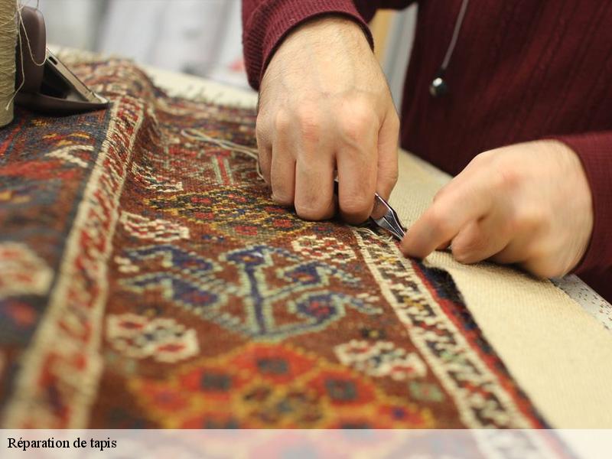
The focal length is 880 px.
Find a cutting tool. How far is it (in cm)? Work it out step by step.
Pixel: (383, 216)
Edge pixels: (336, 178), (405, 233)
Span in the image = √((405 − 336)² + (233 − 178)²) = 88 px
Real span ≈ 5.0 cm
Distance = focal length × real span / span in the image = 880 × 5.0 / 88 = 50.0 cm
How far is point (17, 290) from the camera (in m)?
0.330
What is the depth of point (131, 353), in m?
0.348
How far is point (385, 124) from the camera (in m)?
0.506
